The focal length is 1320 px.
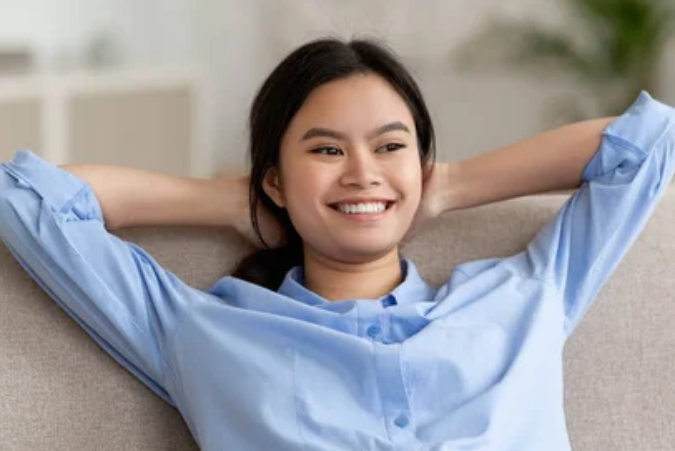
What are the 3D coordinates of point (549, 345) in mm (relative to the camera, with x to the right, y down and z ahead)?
(254, 144, 1573)

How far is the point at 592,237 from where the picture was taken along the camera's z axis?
1650 millimetres

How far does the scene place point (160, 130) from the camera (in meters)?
4.88

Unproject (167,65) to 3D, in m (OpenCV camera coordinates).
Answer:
(-0.67, -0.63, 5.23)

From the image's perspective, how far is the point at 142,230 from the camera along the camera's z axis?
1776 millimetres

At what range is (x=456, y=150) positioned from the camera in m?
5.41

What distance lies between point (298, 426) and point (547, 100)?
3822 millimetres

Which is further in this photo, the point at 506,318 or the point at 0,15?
the point at 0,15

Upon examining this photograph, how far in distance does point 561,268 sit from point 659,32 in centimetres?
308

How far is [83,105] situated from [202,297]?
2780 millimetres

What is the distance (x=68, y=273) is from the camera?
1.60 meters

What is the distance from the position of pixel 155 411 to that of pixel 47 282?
8.3 inches

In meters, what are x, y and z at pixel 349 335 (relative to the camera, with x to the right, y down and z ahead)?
(0.01, 0.13, 1.55)

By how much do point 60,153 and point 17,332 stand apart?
2.53 metres

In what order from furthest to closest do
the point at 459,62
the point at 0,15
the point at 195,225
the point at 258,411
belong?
1. the point at 459,62
2. the point at 0,15
3. the point at 195,225
4. the point at 258,411

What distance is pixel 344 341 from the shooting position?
1.54 meters

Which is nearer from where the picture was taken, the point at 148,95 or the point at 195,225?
the point at 195,225

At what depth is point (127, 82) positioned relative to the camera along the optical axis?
178 inches

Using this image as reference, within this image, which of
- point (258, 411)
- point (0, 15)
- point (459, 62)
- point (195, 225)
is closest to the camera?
point (258, 411)

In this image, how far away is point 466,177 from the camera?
1.78 metres

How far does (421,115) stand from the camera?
1.76 metres

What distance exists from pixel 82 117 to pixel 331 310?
2831 millimetres
